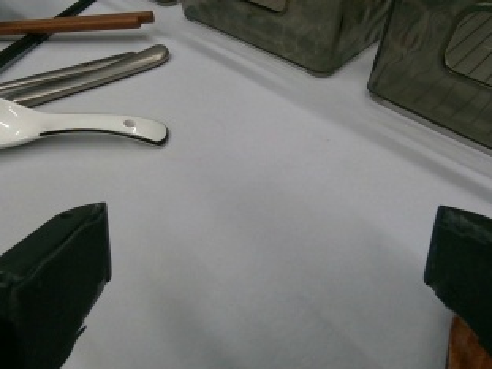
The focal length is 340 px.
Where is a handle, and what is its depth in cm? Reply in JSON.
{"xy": [138, 129], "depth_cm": 18.6}
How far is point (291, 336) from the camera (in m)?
0.123
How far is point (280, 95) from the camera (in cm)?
21.3
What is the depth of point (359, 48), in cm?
23.2
